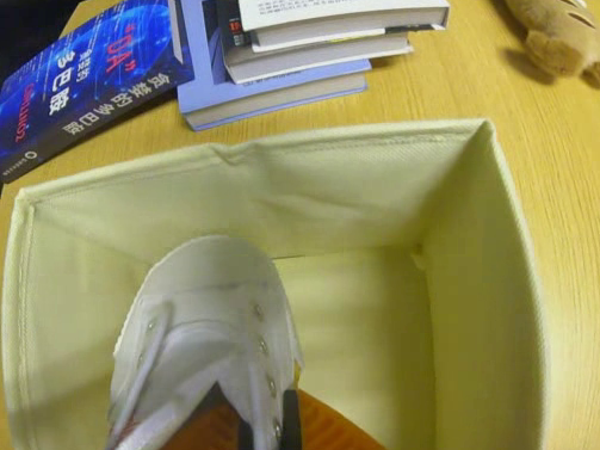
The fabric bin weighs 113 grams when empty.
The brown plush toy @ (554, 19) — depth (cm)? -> approx. 27 cm
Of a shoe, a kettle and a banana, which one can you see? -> Shoe
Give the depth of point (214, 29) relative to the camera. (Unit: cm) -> approx. 32 cm
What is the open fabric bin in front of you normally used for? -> Storing and organizing things
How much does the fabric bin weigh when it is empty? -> 113 grams
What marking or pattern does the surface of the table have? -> It has a light wood grain pattern.
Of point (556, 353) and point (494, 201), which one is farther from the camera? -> point (556, 353)
